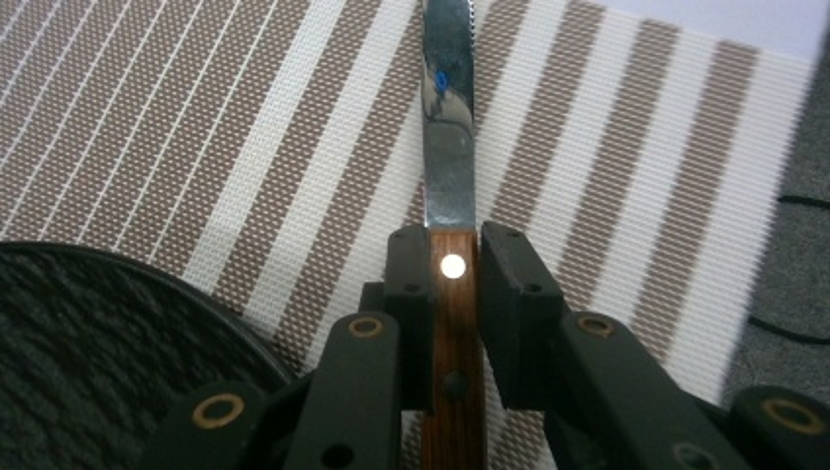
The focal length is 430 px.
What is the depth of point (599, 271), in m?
0.12
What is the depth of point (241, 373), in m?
0.10
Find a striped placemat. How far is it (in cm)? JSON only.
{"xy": [212, 122], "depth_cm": 13.6}
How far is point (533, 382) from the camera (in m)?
0.07
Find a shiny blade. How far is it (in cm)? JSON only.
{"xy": [445, 151], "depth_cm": 9.6}
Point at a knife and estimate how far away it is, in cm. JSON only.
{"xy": [453, 433], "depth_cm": 8.3}
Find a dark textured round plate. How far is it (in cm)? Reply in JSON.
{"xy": [120, 337], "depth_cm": 10.7}
